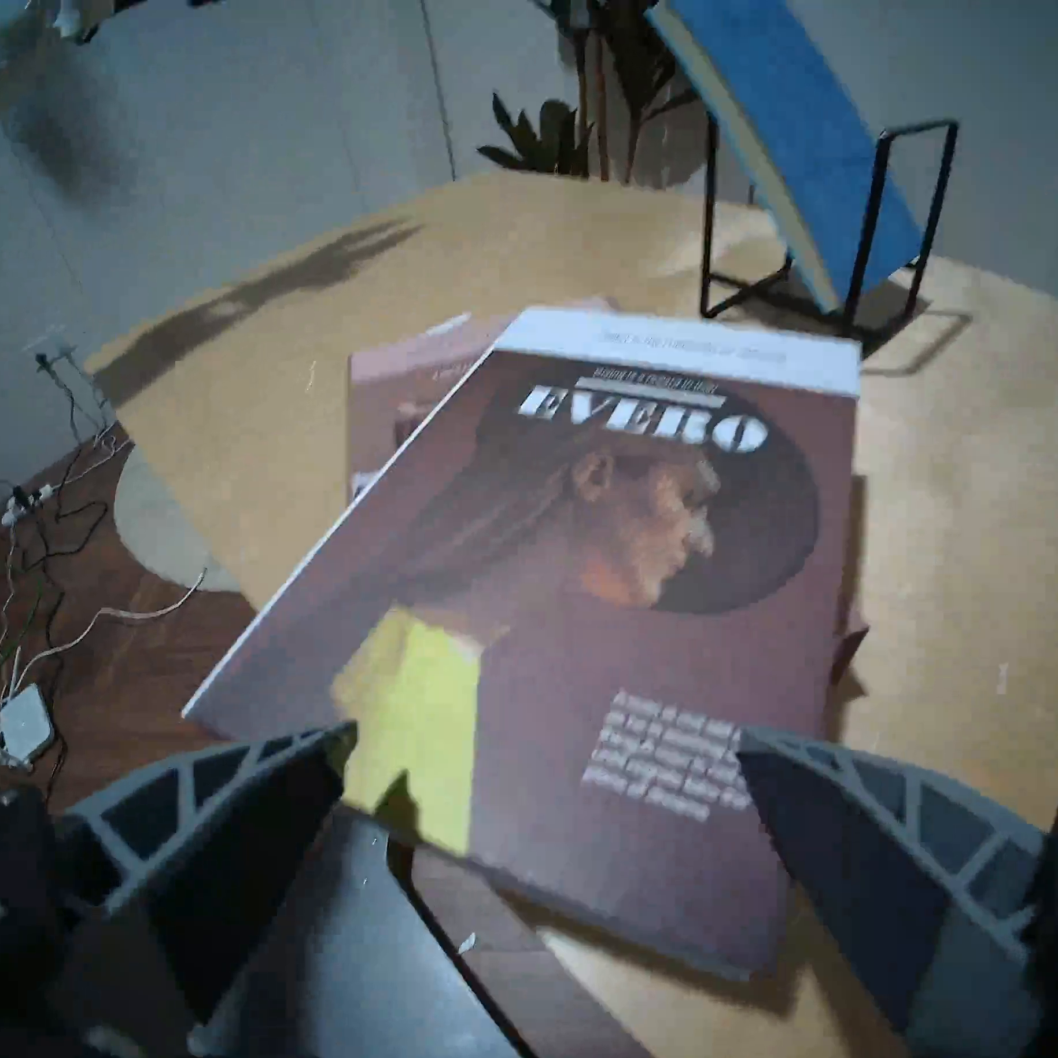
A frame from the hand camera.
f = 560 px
### how far and which way, in camera directions (left/right, up/down, forward/back), is the thin blue book located at 799,137 from the brown book located at 582,579? (Unit: inches) Count right and down and forward as positive. Return JSON.
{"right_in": 5.5, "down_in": -10.4, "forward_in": 5.0}

### Relative to the plant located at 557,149, which way is the thin blue book located at 799,137 in the photo: right or left? Return JSON.
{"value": "right"}

### Is the plant down or up from the brown book located at 582,579, going by the image? Return JSON.
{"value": "up"}

